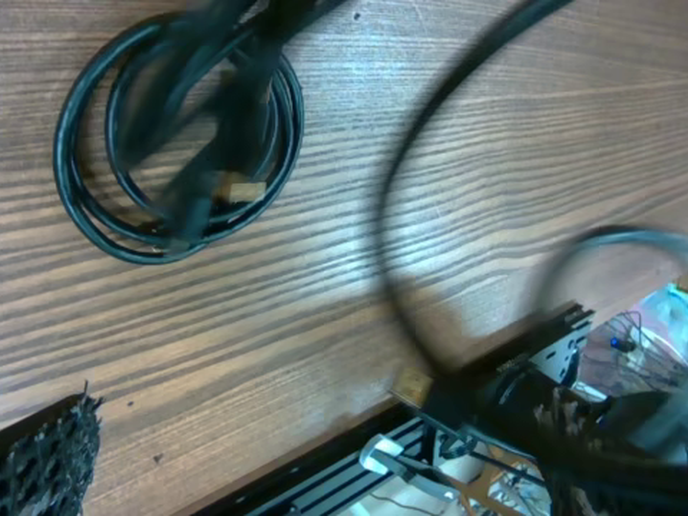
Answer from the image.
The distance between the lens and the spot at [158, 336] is 22.6 centimetres.
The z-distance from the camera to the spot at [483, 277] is 38.1 centimetres.
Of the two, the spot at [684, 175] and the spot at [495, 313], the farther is the spot at [684, 175].
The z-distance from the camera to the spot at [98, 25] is 16.4 centimetres.
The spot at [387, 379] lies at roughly 35.7 centimetres from the camera.
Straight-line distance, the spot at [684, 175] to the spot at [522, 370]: 33.4 centimetres.
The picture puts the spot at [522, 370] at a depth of 42.2 centimetres.
